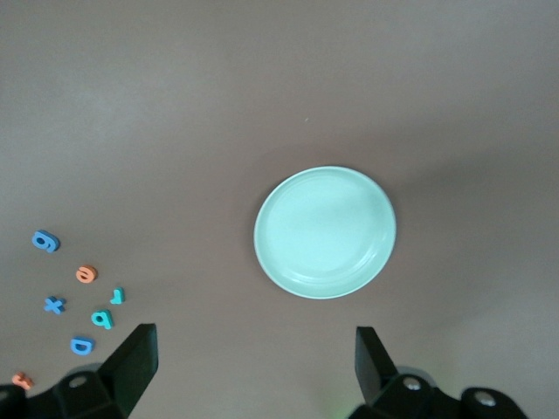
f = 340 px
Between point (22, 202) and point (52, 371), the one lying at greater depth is point (52, 371).
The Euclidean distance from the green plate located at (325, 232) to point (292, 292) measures 10.2 cm.
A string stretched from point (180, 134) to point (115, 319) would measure 31.4 cm.
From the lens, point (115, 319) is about 53.2 cm away.
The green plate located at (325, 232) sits 49.3 cm from the camera.
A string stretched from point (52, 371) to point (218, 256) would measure 35.5 cm.
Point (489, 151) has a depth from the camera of 46.8 cm.
